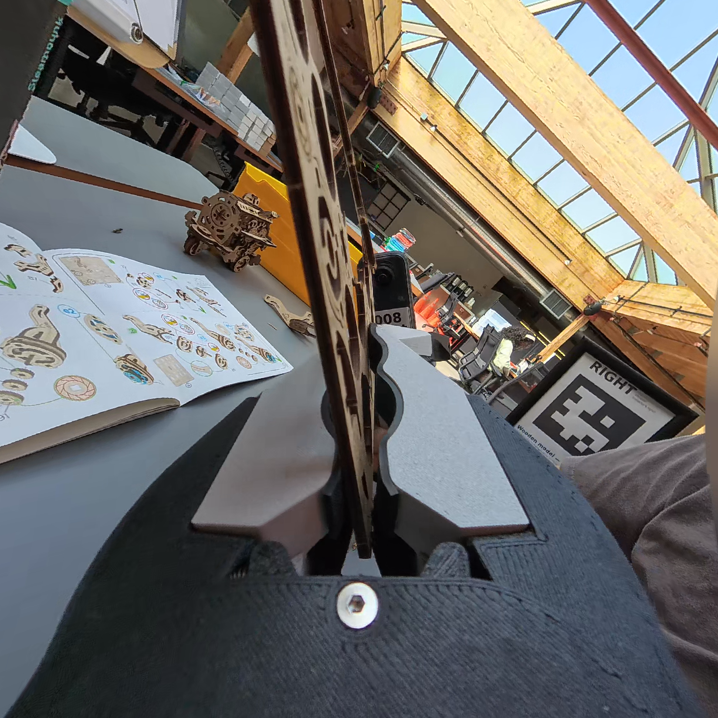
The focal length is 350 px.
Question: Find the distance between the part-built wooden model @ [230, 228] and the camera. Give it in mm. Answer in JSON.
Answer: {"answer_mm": 393}

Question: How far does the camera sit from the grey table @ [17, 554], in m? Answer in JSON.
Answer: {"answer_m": 0.119}

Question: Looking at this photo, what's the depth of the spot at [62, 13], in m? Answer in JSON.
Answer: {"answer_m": 0.181}

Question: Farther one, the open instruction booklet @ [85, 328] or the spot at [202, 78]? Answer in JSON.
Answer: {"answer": "spot at [202, 78]"}

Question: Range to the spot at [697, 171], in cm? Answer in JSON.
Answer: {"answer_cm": 461.9}

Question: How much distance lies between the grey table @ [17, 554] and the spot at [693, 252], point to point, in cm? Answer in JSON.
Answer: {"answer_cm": 535.5}

